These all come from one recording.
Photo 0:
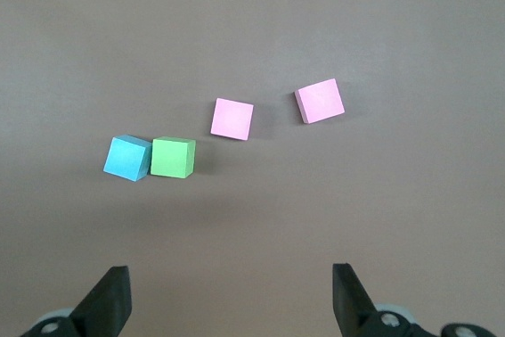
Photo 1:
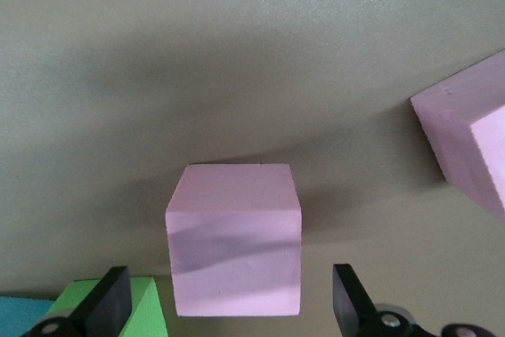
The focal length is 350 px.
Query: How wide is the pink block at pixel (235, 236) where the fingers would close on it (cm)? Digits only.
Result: 6.2
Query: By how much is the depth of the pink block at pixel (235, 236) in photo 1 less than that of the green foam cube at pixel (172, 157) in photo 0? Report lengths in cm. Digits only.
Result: 41.3
